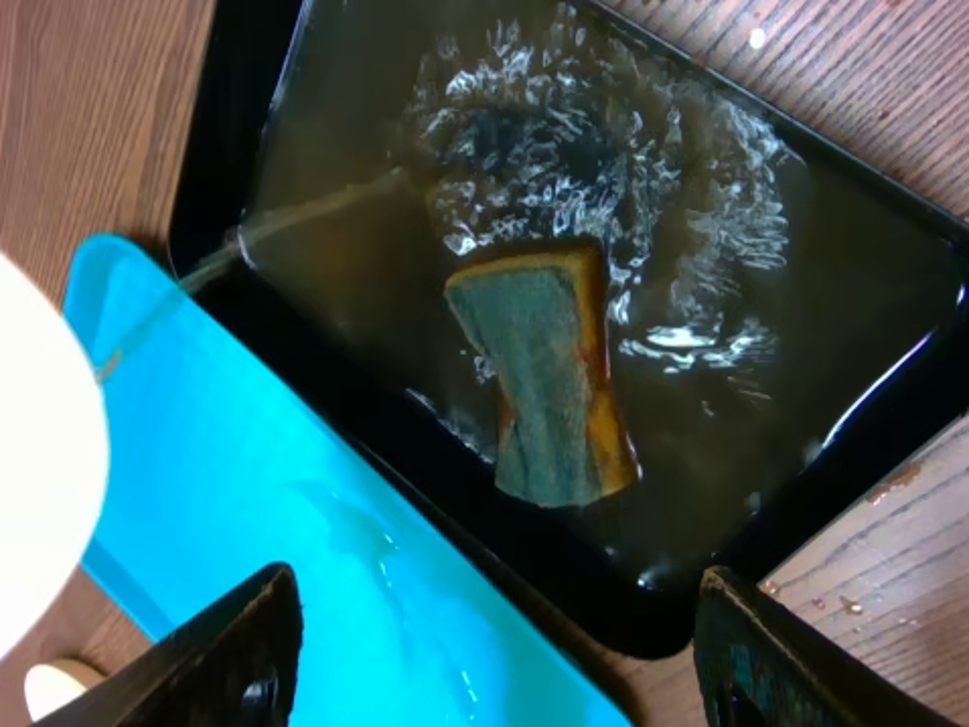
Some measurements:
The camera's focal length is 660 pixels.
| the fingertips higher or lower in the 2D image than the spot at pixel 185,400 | lower |
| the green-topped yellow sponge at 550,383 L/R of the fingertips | right |
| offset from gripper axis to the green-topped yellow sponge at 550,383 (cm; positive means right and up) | (2, -4) |
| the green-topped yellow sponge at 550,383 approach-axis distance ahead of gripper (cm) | 14 |
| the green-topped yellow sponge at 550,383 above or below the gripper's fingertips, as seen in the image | above |
